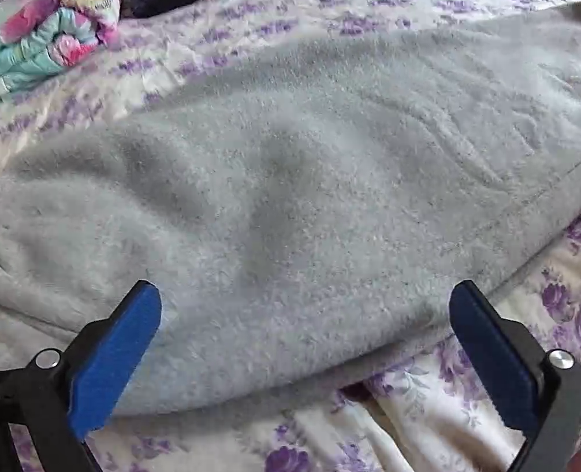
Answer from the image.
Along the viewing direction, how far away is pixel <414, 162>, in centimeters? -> 18.8 centimeters
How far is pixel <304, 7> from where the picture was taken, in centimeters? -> 38.4 centimeters
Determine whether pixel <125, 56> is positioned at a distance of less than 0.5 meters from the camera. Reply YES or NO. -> YES
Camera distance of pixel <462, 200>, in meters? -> 0.170 meters
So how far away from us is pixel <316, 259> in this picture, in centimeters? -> 15.1 centimeters
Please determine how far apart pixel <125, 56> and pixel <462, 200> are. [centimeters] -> 38.2 centimeters
